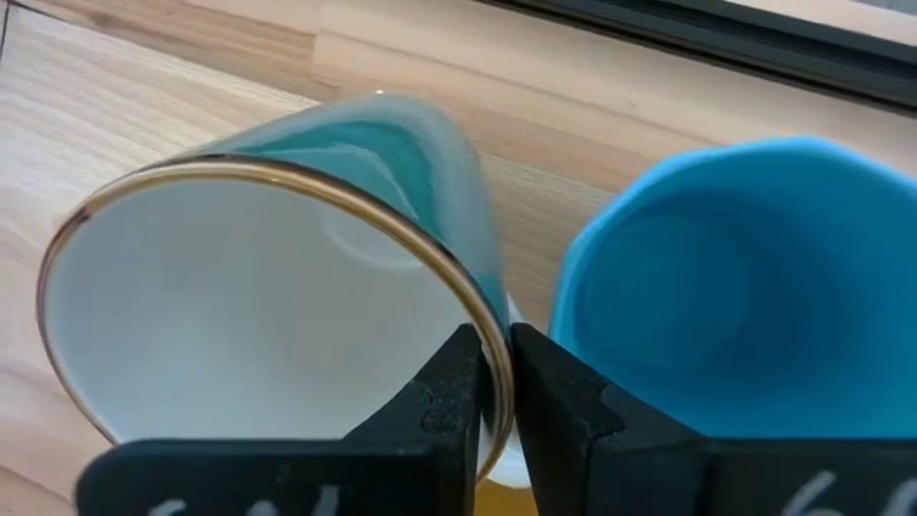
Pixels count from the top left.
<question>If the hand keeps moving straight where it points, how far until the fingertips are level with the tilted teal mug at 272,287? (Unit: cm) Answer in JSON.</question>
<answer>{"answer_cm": 2.9}</answer>
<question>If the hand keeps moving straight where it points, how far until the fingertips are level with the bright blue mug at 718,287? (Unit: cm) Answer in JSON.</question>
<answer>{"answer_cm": 6.4}</answer>
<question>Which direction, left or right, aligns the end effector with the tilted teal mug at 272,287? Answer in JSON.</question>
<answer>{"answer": "left"}</answer>
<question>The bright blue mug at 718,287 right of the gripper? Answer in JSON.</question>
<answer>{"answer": true}</answer>
